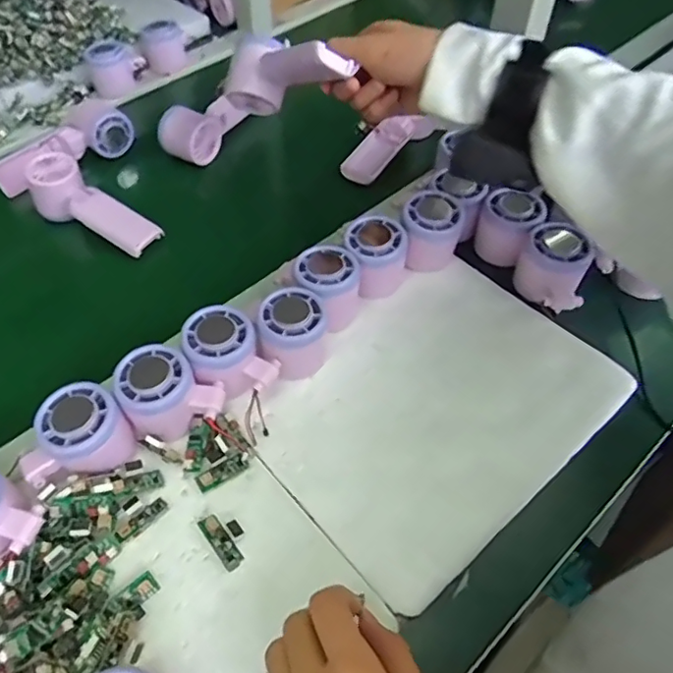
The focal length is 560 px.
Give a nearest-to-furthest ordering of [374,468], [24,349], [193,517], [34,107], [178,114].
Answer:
1. [193,517]
2. [374,468]
3. [24,349]
4. [178,114]
5. [34,107]

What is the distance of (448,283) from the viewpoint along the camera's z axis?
1.701 ft

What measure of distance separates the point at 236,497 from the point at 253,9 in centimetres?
72.3

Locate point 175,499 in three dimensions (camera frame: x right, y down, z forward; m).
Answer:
(-0.116, 0.118, 0.394)

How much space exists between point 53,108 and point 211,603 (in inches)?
26.15

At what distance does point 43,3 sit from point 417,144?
52.7 centimetres

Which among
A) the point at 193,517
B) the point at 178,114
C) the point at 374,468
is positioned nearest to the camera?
the point at 193,517

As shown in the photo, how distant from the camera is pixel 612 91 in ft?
1.28

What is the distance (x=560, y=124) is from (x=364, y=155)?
0.25 meters

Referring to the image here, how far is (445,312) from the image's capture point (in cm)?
50.3

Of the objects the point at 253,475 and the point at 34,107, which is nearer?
the point at 253,475

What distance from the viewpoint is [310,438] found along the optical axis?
0.43 meters

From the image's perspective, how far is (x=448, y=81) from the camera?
0.41 metres

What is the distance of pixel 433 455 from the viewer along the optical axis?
1.431ft

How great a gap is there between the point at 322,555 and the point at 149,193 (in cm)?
50.8

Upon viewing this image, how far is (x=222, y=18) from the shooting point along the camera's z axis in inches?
33.17

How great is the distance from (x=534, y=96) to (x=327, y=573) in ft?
1.18

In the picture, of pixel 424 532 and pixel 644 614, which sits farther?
pixel 424 532

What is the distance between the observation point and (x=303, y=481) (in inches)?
16.05

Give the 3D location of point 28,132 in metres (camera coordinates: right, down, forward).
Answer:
(-0.400, -0.264, 0.691)

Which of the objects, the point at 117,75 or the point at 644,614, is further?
the point at 117,75

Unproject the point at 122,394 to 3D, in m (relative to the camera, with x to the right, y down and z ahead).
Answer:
(-0.152, 0.041, 0.386)

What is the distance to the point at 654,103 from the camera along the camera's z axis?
1.238 feet
